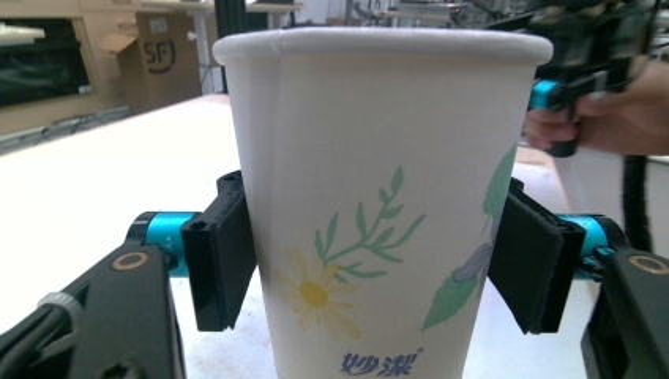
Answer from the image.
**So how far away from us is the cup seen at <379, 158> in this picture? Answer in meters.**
0.058m.

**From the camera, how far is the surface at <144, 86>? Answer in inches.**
Roughly 89.0in.

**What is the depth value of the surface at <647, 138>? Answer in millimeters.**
The surface at <647, 138> sits about 252mm away.

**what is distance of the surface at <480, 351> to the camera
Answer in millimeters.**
It's 176mm away.

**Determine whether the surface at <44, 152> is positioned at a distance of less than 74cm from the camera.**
Yep

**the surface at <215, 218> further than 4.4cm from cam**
Yep

